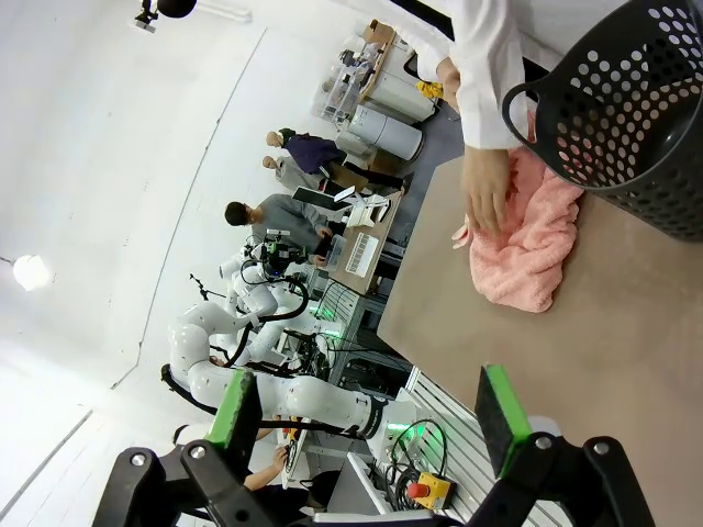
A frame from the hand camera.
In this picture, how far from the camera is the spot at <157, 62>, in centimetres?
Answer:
349.8 centimetres
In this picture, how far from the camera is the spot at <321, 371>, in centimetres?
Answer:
236.4 centimetres
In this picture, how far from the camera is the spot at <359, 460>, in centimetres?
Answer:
128.2 centimetres
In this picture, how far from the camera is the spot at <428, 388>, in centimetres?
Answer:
111.7 centimetres
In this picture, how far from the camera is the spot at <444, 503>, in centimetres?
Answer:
80.4 centimetres
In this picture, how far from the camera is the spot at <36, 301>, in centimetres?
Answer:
340.7 centimetres
